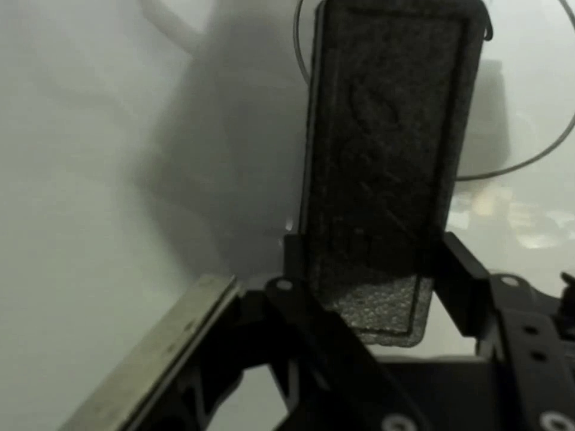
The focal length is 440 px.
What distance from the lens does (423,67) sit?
0.13 metres

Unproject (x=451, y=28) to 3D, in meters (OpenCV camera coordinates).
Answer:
(0.049, -0.056, 0.130)

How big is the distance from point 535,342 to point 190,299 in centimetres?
8.0

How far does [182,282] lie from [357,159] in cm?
13.6

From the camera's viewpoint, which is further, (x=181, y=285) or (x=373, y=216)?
(x=181, y=285)

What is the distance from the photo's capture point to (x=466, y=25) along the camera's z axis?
0.13 metres

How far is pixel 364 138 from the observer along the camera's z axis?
0.14 m

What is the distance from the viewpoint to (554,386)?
0.08 metres

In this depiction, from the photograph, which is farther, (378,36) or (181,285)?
(181,285)

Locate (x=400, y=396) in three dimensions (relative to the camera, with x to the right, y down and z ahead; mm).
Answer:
(19, 31, 75)

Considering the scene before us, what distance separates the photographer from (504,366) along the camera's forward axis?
0.09 m

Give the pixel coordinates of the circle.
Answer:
[562, 137]

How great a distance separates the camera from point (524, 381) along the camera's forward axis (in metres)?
0.08

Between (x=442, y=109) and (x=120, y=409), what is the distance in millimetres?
119

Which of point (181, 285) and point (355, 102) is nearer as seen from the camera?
point (355, 102)

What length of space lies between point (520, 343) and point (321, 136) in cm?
8.2

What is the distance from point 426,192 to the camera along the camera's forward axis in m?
0.15

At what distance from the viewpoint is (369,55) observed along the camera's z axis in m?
0.13

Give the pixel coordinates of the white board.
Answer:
[33, 269]
